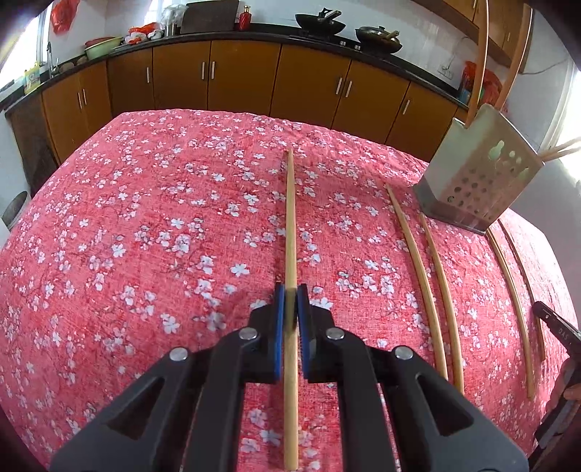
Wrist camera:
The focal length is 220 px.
camera distance the spot at 177,64 minus the spot at 457,180 (mm): 681
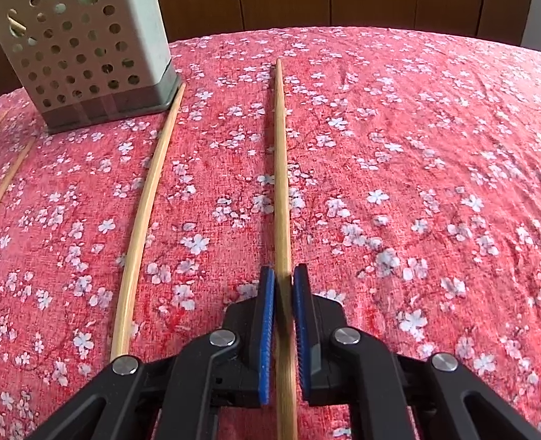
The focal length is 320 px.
camera distance the spot at 240,26 minus the spot at 34,99 (mm): 954
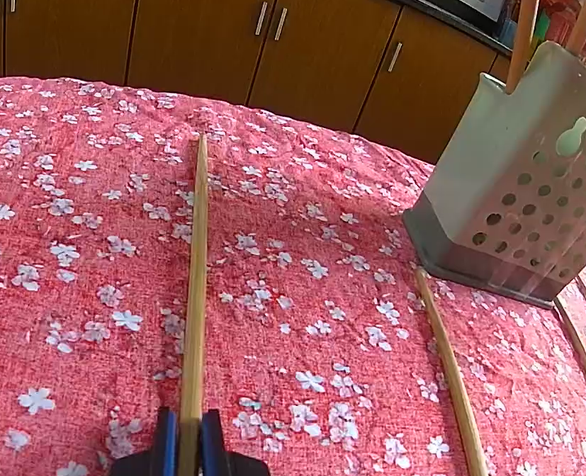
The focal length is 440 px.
camera distance the spot at 1,284 minus the spot at 22,443 (mm): 37
